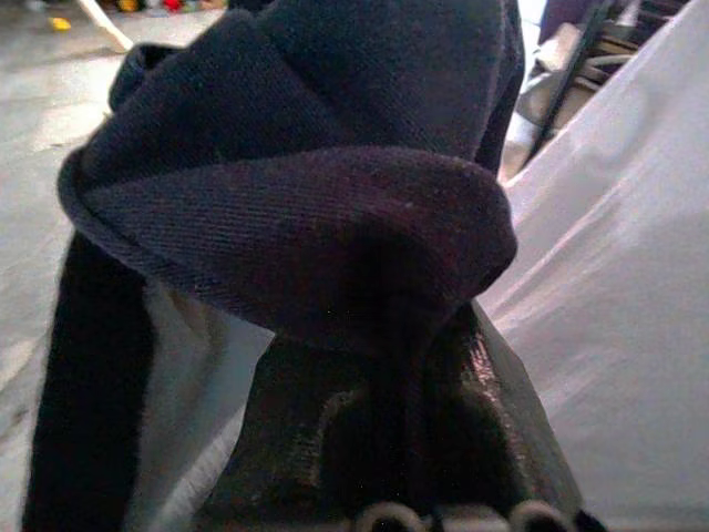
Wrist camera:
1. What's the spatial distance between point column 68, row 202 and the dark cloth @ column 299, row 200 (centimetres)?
It comes to 3.4 centimetres.
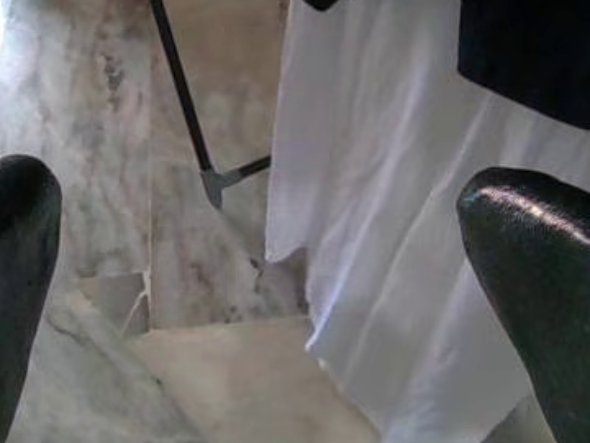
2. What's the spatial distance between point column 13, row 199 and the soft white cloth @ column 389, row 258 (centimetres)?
It comes to 54.4 centimetres.
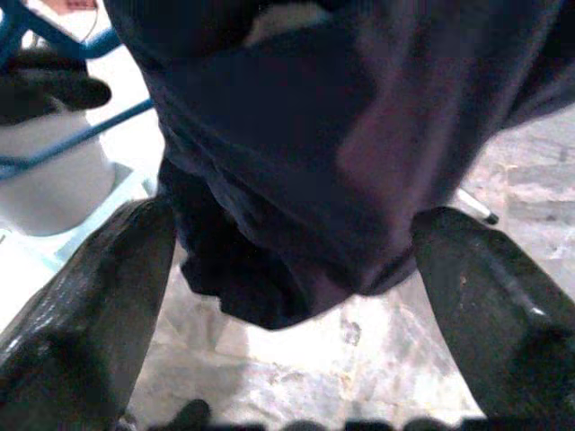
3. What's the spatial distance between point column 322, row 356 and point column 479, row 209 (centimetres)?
It comes to 55.8 centimetres.
